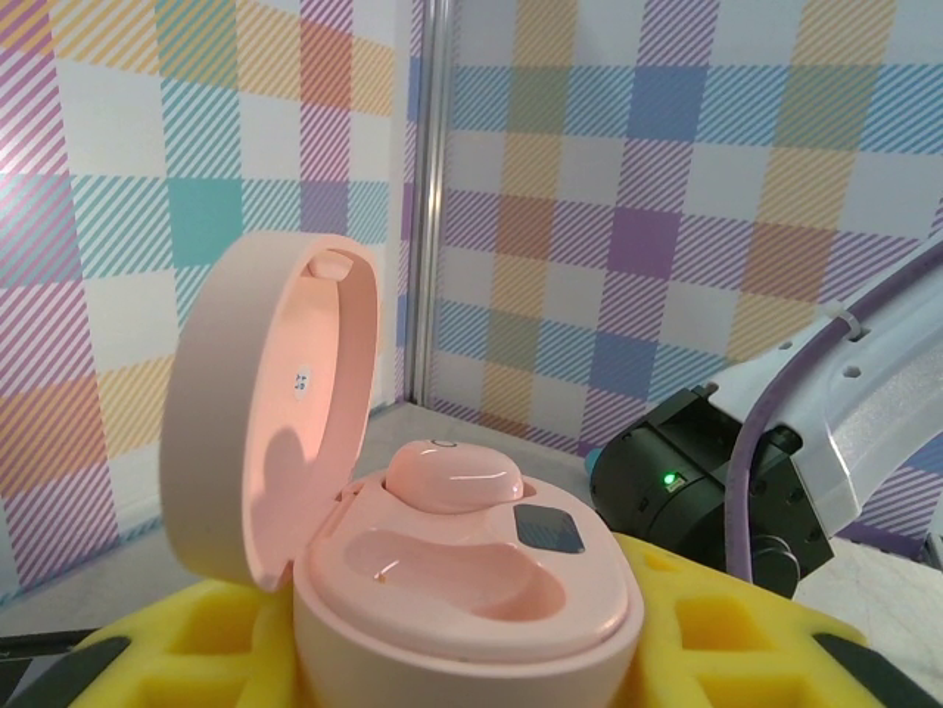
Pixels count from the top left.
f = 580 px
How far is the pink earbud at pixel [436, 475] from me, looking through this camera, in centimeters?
8.4 cm

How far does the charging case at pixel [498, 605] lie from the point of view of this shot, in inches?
2.4 in

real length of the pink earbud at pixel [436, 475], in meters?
0.021 m

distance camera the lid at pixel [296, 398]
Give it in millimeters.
87 mm

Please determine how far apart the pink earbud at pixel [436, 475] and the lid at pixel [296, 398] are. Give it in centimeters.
2.4 cm

